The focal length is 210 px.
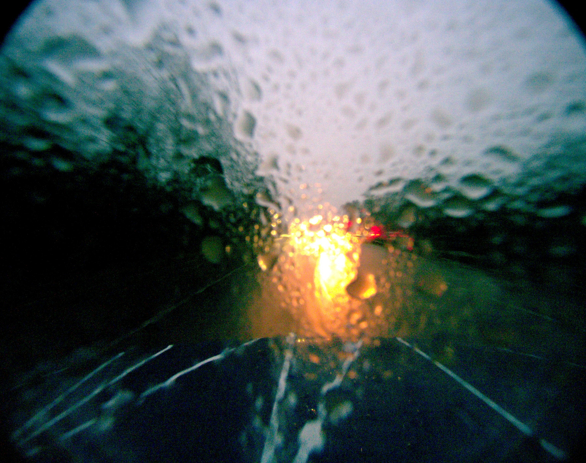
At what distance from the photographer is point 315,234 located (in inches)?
132

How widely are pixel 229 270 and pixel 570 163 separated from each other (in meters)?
37.3

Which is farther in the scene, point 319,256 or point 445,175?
point 445,175

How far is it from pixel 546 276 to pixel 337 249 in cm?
1201

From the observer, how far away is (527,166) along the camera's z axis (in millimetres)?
27176

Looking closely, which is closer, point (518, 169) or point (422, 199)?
point (518, 169)

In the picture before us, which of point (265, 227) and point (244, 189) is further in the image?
point (265, 227)

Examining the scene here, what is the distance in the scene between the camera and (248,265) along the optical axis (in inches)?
427

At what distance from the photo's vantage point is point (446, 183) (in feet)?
133

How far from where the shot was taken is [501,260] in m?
8.97

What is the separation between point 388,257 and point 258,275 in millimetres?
8702

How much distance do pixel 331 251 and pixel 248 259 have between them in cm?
814

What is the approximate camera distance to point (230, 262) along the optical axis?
406 inches

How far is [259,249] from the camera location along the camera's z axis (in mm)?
19209

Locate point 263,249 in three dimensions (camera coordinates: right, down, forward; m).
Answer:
(-2.89, 1.47, 19.18)

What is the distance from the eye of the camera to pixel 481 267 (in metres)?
9.45

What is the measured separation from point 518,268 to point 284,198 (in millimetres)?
39237

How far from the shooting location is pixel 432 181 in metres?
48.9

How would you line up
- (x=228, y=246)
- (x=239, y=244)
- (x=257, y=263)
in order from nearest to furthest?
(x=257, y=263) → (x=228, y=246) → (x=239, y=244)

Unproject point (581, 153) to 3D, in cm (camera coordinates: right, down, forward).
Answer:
(3129, -878, 2242)

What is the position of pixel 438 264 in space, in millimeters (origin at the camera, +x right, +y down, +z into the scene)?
(7313, 1541, 10461)

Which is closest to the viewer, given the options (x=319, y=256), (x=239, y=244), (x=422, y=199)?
(x=319, y=256)

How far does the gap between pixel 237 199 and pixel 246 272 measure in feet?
161
